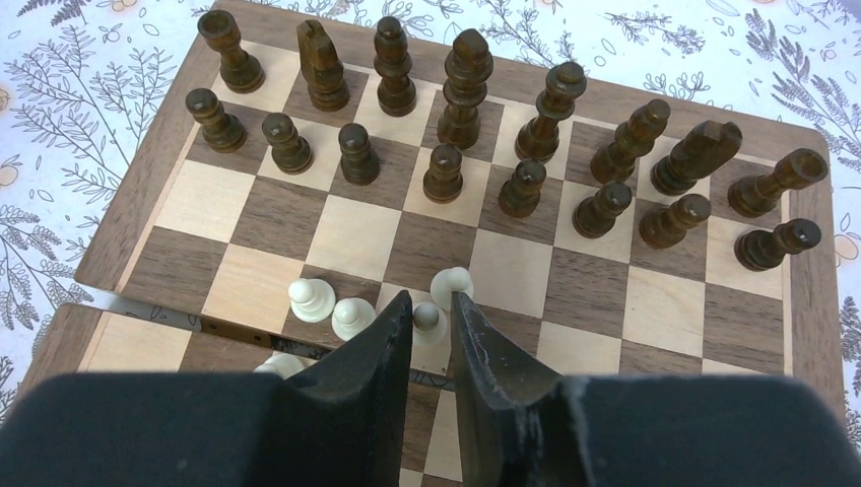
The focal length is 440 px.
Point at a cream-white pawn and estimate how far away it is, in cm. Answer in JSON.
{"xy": [453, 279], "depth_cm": 15.9}
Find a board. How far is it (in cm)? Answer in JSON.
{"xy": [219, 227], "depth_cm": 17.0}
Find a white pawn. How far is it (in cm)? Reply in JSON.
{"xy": [312, 293], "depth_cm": 14.3}
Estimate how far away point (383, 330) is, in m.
0.104
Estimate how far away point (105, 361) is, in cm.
15.4
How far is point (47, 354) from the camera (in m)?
0.154
